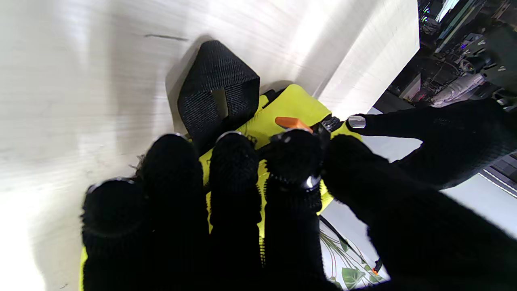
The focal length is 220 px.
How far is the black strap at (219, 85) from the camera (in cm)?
13.0
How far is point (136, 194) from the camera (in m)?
0.070
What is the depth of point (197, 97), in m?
0.128
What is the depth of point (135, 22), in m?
0.090
